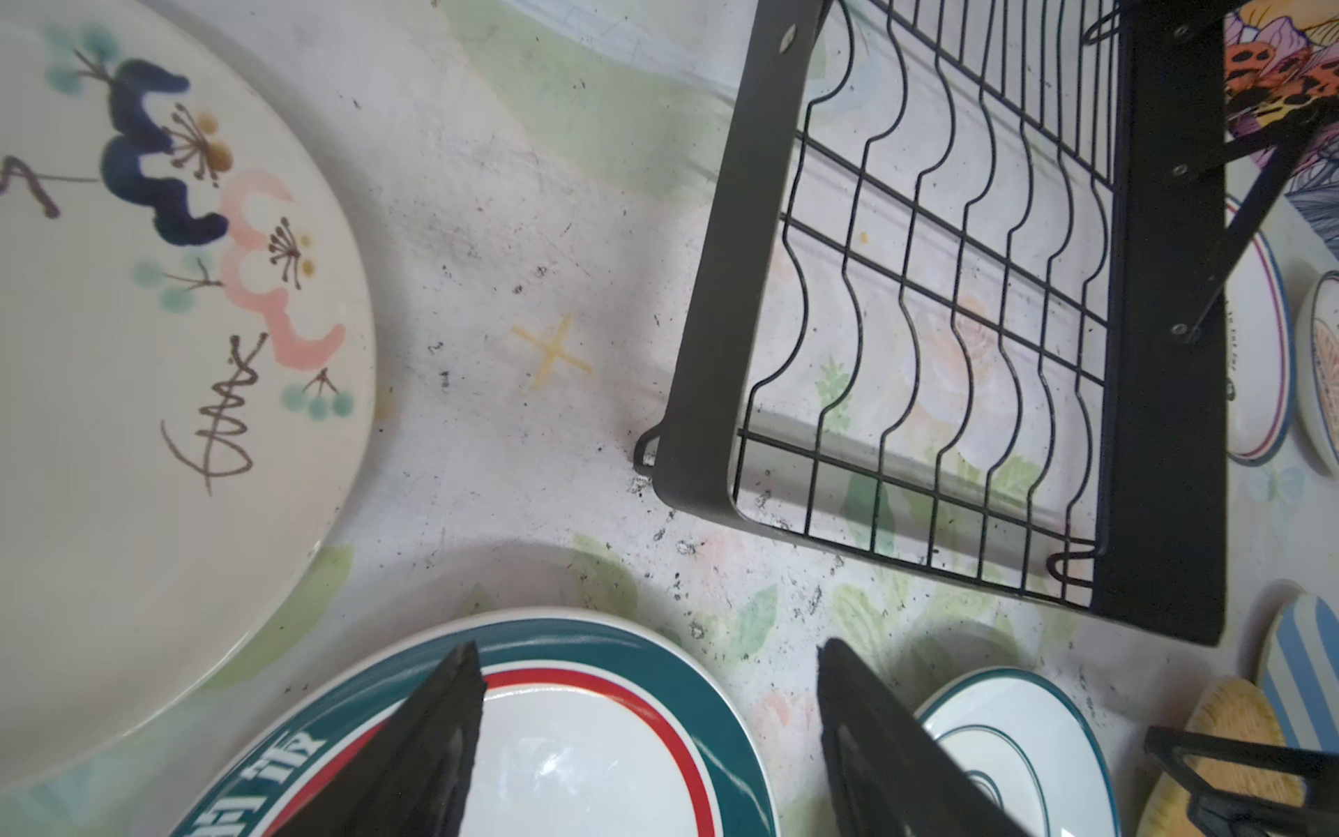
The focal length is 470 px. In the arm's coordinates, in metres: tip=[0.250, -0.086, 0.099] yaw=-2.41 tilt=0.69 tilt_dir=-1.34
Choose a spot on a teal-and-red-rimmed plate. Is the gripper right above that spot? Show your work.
Teal-and-red-rimmed plate: pixel (616, 745)
Spot straight below the gripper: (558, 578)
Error right in the image ≈ 0.023 m
Error up in the image ≈ -0.058 m
Image right, in the arm's axes = (cos(yaw), sin(yaw)) = (cos(-2.41), sin(-2.41)) = (-0.744, -0.668)
Image up, in the arm's axes = (-sin(yaw), cos(yaw)) = (0.668, -0.744)
Move = error right × image right + error up × image up = 0.023 × (-0.744, -0.668) + (-0.058) × (0.668, -0.744) = (-0.056, 0.028) m
Goal = tip + move = (0.250, -0.086) + (-0.056, 0.028) = (0.194, -0.058) m
Length of the move = √((-0.056)² + 0.028²) = 0.063 m
Lined up (within 0.02 m)? 0.063 ≥ 0.02, so no
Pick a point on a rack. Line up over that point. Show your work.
Rack: pixel (950, 388)
Spot straight below the gripper: (558, 578)
Error right in the image ≈ 0.212 m
Error up in the image ≈ 0.079 m
Image right, in the arm's axes = (cos(yaw), sin(yaw)) = (cos(-2.41), sin(-2.41)) = (-0.744, -0.668)
Image up, in the arm's axes = (-sin(yaw), cos(yaw)) = (0.668, -0.744)
Move = error right × image right + error up × image up = 0.212 × (-0.744, -0.668) + 0.079 × (0.668, -0.744) = (-0.105, -0.200) m
Goal = tip + move = (0.250, -0.086) + (-0.105, -0.200) = (0.145, -0.286) m
Length of the move = √((-0.105)² + (-0.200)²) = 0.226 m
Already lined up (within 0.02 m)? 0.226 ≥ 0.02, so no
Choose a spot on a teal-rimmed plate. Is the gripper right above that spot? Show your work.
Teal-rimmed plate: pixel (1006, 725)
Spot straight below the gripper: (558, 578)
Error right in the image ≈ 0.240 m
Error up in the image ≈ -0.089 m
Image right, in the arm's axes = (cos(yaw), sin(yaw)) = (cos(-2.41), sin(-2.41)) = (-0.744, -0.668)
Image up, in the arm's axes = (-sin(yaw), cos(yaw)) = (0.668, -0.744)
Move = error right × image right + error up × image up = 0.240 × (-0.744, -0.668) + (-0.089) × (0.668, -0.744) = (-0.238, -0.094) m
Goal = tip + move = (0.250, -0.086) + (-0.238, -0.094) = (0.012, -0.180) m
Length of the move = √((-0.238)² + (-0.094)²) = 0.256 m
Lined up (within 0.02 m)? 0.256 ≥ 0.02, so no
